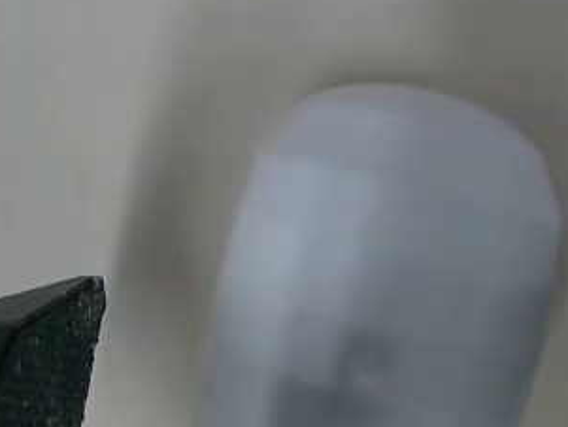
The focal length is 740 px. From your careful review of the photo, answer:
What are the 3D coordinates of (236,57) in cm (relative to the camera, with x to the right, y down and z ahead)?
(-0.7, -2.3, 11.0)

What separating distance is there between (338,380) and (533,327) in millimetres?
26

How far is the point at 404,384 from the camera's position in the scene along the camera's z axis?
8.6cm

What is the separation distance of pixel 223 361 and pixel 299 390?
0.014 meters

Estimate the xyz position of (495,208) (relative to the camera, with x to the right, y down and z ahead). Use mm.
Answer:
(26, -1, 91)

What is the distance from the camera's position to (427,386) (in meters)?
0.086

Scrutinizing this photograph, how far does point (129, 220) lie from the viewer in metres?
0.110

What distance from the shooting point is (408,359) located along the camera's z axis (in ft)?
0.281

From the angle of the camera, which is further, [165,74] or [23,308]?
[165,74]

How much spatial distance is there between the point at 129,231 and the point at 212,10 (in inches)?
1.37

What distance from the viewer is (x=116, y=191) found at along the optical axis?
0.111 metres

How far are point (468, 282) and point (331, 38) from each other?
4.2 centimetres

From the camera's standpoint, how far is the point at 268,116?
0.107m

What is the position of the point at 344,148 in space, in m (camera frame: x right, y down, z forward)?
(0.008, -0.009, 0.099)

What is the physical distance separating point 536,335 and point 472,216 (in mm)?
17

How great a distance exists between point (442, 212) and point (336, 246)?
1.3 cm

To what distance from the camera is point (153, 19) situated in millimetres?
111

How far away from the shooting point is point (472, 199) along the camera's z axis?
91 millimetres

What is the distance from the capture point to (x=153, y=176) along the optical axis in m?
0.110
